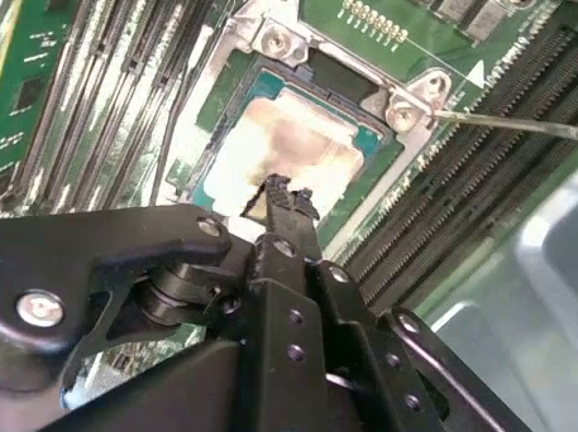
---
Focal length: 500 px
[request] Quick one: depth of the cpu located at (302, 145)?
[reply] 16.3 centimetres
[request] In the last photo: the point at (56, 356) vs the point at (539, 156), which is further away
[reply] The point at (539, 156)
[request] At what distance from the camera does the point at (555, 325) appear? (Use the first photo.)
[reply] 16.6 centimetres
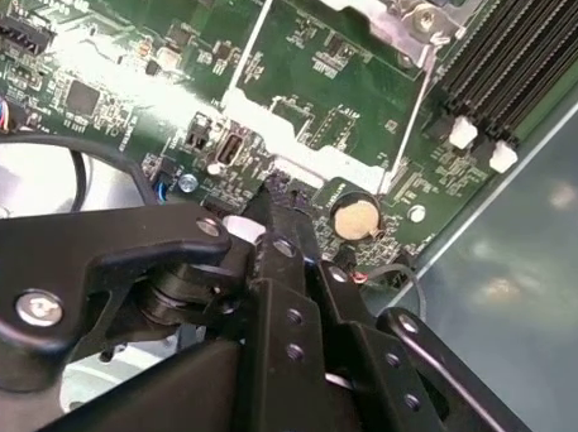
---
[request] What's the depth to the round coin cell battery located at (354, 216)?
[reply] 22.0 centimetres
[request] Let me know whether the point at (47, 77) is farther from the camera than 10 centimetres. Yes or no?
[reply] Yes
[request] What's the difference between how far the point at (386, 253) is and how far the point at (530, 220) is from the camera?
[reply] 4.3 centimetres
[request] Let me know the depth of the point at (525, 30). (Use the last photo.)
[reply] 19.0 centimetres
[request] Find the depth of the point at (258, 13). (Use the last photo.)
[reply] 18.0 centimetres
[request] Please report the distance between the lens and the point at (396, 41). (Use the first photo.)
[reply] 15.6 centimetres
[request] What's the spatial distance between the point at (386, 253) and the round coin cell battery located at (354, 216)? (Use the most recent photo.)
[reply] 3.1 centimetres
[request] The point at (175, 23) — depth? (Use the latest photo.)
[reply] 17.9 centimetres
